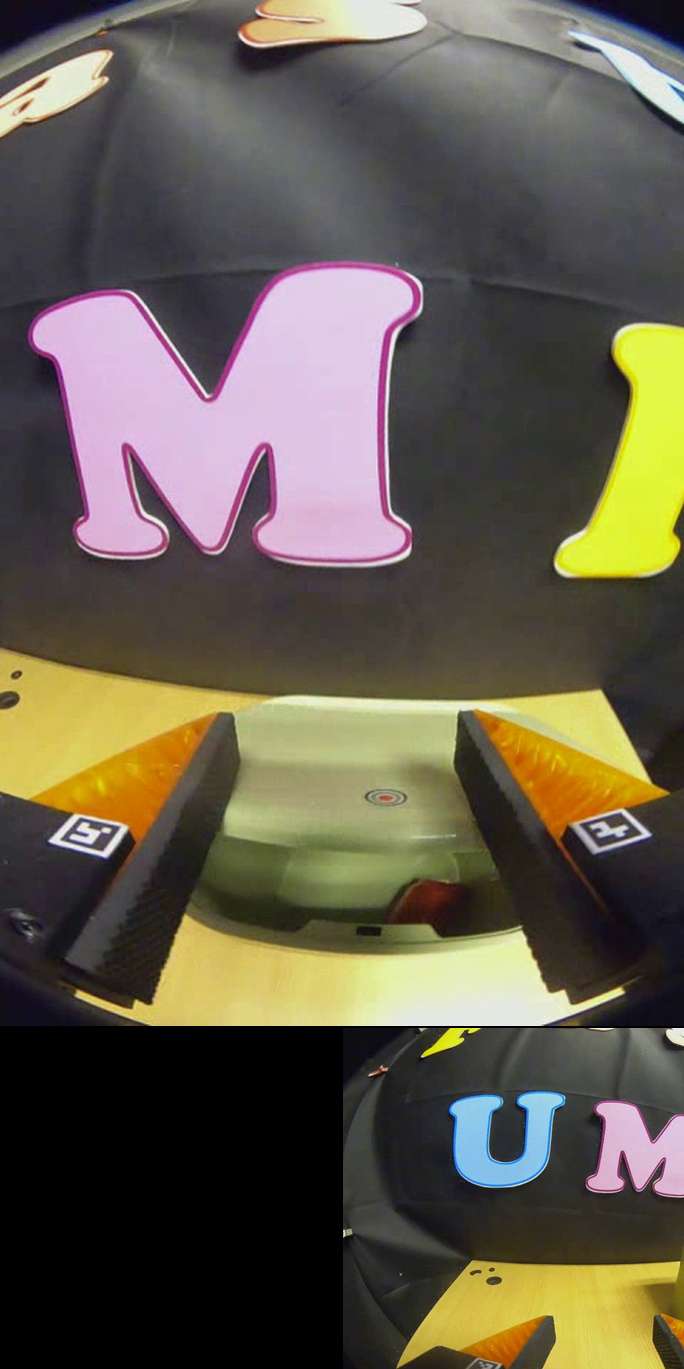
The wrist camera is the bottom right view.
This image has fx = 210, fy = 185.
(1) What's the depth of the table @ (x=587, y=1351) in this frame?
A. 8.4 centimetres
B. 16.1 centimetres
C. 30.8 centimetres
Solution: C
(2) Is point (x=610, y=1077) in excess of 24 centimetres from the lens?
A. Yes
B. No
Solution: A
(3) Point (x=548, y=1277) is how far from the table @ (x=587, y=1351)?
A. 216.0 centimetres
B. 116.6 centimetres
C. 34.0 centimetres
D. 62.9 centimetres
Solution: C
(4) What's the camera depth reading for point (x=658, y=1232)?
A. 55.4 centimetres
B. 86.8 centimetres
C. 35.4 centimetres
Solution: A
